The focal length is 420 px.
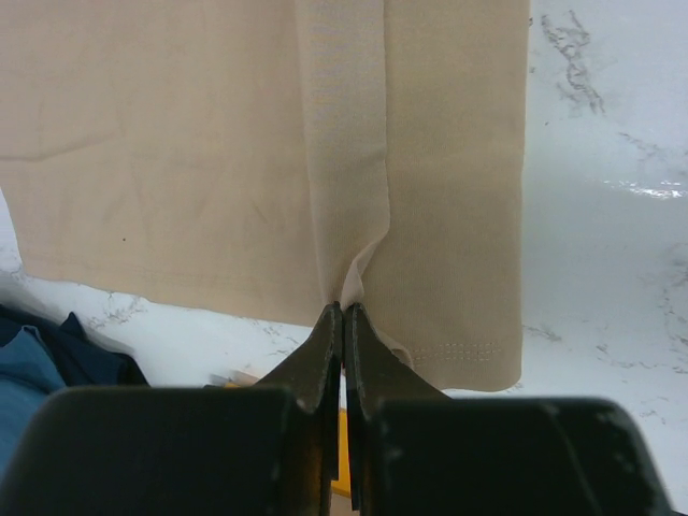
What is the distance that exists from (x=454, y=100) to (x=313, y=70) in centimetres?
6.0

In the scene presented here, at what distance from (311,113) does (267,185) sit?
0.06 m

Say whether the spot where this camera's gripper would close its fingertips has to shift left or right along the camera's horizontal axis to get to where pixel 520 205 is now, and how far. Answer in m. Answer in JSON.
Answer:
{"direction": "right", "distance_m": 0.073}

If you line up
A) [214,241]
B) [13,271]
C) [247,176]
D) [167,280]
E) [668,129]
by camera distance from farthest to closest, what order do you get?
[13,271], [167,280], [214,241], [247,176], [668,129]

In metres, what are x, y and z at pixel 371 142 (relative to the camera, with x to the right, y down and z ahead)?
(0.009, -0.050, 0.181)

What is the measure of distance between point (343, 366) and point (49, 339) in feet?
1.11

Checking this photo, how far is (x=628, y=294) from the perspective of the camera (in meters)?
0.17

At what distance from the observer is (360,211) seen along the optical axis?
18.5 cm

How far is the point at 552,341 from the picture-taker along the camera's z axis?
188mm

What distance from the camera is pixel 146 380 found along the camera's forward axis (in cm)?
33.3

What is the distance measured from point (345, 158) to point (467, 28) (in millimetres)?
69

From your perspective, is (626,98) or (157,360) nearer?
(626,98)

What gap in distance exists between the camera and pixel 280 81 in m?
0.20

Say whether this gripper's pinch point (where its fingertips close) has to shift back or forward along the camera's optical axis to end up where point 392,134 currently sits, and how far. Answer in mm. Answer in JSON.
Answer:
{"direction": "forward", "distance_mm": 31}

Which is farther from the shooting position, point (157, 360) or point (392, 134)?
point (157, 360)

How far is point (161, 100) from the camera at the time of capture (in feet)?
0.78

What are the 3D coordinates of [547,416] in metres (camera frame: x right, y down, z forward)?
(0.015, 0.012, 0.033)

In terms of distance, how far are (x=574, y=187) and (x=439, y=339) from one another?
0.287 ft

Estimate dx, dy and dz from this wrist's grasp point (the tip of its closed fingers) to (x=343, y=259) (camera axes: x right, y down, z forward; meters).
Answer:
(-0.001, -0.019, 0.034)

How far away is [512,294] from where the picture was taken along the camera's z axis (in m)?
0.19

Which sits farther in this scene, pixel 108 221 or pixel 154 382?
pixel 154 382

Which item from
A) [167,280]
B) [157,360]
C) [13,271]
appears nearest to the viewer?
[167,280]

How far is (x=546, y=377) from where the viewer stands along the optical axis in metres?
0.20

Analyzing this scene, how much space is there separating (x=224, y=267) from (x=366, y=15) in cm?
16.0

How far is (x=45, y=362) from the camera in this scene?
32.5 cm

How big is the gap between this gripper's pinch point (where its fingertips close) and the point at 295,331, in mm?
109

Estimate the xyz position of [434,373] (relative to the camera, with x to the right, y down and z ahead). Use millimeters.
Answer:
(41, 55, 203)
